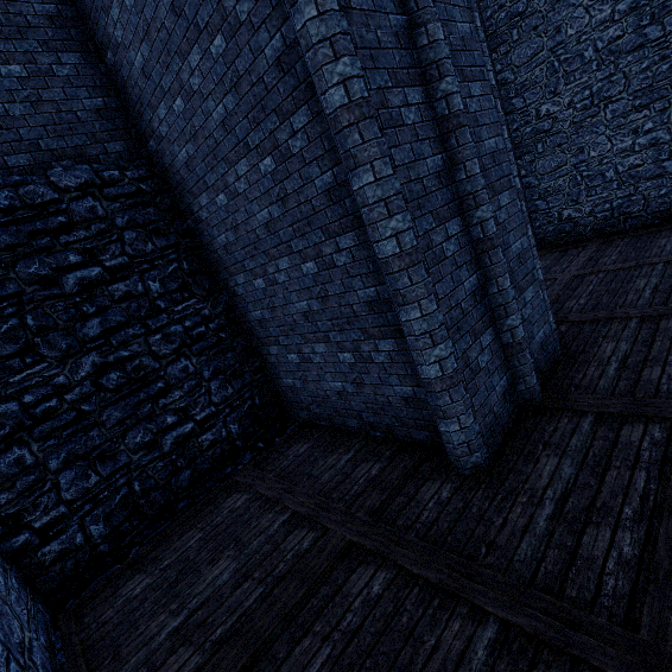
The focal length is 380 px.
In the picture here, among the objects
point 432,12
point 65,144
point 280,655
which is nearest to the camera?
point 280,655

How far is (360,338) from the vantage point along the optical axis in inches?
219

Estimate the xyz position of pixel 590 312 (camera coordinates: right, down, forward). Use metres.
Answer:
(5.07, -0.46, 7.44)

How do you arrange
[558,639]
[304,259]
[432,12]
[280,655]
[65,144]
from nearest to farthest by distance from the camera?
[558,639]
[280,655]
[432,12]
[304,259]
[65,144]

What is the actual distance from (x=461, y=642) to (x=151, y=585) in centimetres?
411

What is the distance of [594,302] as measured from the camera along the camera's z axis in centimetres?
790

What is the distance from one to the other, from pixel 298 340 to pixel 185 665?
14.5 ft

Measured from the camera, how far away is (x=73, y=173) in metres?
6.39

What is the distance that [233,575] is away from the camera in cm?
471

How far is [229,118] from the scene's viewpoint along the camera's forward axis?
5332 millimetres

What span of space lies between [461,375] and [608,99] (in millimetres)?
11674

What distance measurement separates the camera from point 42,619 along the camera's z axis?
196 inches

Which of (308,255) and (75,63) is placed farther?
(75,63)

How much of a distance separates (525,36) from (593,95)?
279cm

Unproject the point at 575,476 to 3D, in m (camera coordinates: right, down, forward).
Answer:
(2.62, 1.54, 4.09)

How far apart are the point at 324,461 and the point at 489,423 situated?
2.76 m

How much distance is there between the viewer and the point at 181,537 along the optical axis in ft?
19.2

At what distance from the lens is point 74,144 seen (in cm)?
665

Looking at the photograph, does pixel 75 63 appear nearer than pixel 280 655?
No

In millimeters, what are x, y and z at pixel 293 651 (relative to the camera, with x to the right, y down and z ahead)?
(-384, 2905, 3512)

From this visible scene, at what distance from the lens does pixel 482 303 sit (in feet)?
16.1

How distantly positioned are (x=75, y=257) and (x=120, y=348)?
63.4 inches

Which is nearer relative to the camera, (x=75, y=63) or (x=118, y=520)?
(x=118, y=520)
